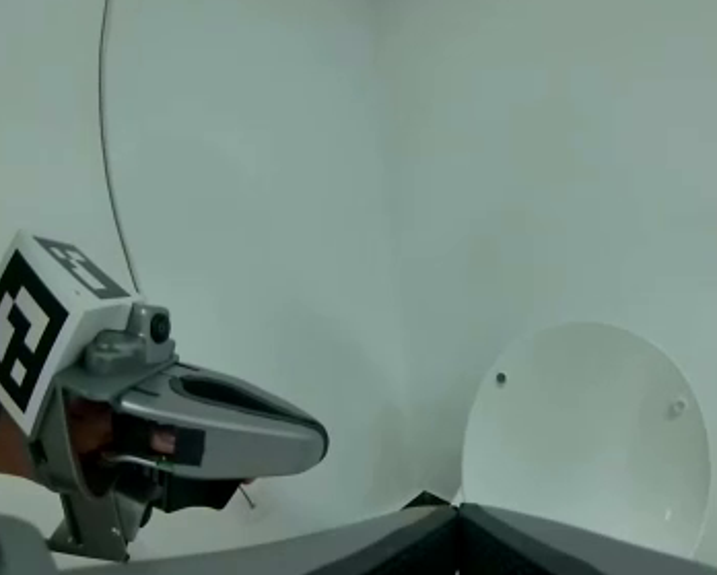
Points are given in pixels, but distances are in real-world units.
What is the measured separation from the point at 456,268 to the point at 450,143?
1.146ft

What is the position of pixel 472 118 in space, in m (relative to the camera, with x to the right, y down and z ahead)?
(0.267, -0.455, 0.762)

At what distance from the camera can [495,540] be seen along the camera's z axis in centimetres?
6.4

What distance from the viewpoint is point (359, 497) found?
2.939 feet

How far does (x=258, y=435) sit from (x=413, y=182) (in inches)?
36.31

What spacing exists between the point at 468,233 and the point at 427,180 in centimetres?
21.8

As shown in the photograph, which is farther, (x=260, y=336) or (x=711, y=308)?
(x=260, y=336)

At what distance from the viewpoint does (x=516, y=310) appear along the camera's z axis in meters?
0.689

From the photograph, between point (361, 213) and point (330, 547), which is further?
point (361, 213)

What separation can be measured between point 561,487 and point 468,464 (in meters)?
0.163

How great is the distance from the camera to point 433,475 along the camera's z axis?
98.6 centimetres

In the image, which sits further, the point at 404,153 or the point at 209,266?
the point at 404,153

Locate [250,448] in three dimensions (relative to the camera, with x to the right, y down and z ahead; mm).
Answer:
(-52, 68, 131)

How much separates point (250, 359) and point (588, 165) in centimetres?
88.2

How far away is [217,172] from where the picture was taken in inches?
30.03

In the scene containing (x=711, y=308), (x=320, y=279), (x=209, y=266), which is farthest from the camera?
(x=320, y=279)

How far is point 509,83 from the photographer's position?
664 millimetres

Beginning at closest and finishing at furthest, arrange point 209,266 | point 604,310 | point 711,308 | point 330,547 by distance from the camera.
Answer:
point 330,547, point 711,308, point 604,310, point 209,266

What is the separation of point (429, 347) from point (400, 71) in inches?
35.41

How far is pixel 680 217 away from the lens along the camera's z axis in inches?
15.00

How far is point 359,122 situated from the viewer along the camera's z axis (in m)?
1.004

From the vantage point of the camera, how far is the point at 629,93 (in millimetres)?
442

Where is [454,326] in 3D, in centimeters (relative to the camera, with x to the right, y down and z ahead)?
(26.8, 10.7, 85.7)
